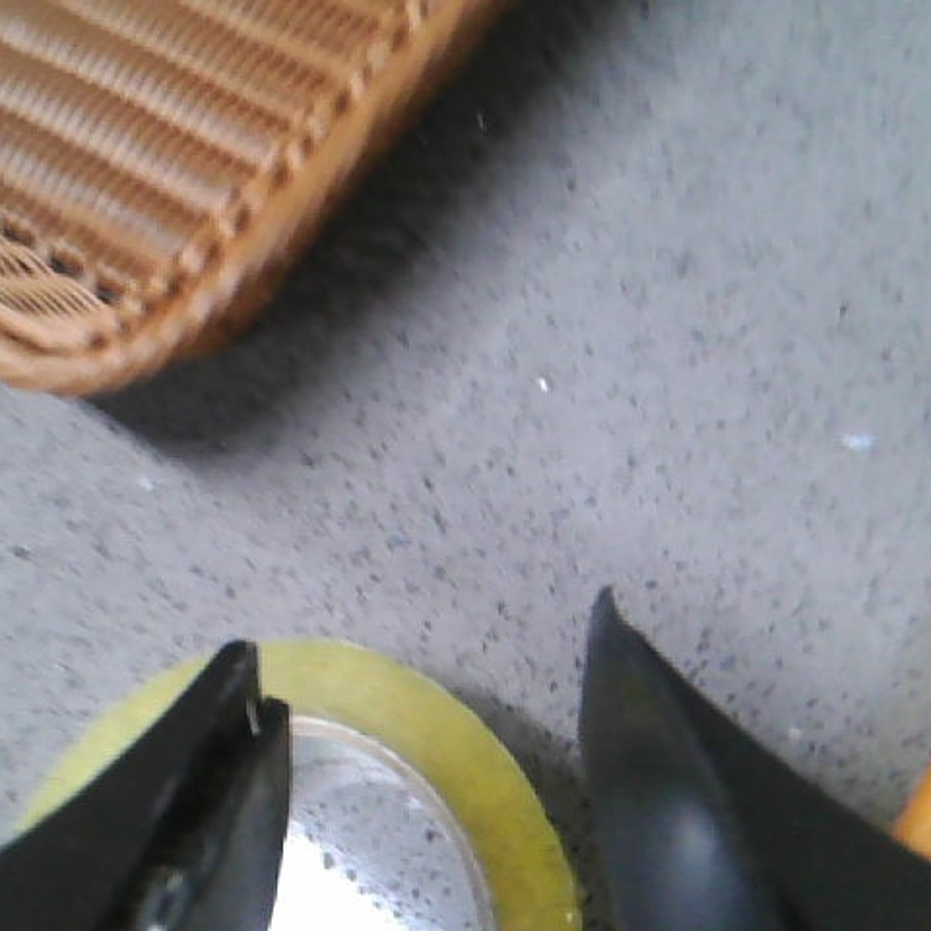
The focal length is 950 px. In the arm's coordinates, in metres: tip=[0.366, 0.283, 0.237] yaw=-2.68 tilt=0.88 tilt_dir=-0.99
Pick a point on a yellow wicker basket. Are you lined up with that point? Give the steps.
Yellow wicker basket: at (76, 185)
Spot straight below the gripper: (486, 796)
Offset right in the picture ≈ -0.118 m
Offset up in the picture ≈ 0.185 m
Picture right, in the arm's axes = (cos(yaw), sin(yaw)) = (cos(-2.68), sin(-2.68)) = (-0.895, -0.445)
Picture up, in the arm's axes = (-sin(yaw), cos(yaw)) = (0.445, -0.895)
Move = offset right × picture right + offset up × picture up = -0.118 × (-0.895, -0.445) + 0.185 × (0.445, -0.895) = (0.188, -0.113) m
Goal = tip + move = (0.366, 0.283) + (0.188, -0.113) = (0.554, 0.170) m
Distance to move = √(0.188² + (-0.113)²) = 0.219 m
Lined up (within 0.02 m)? 0.219 ≥ 0.02, so no
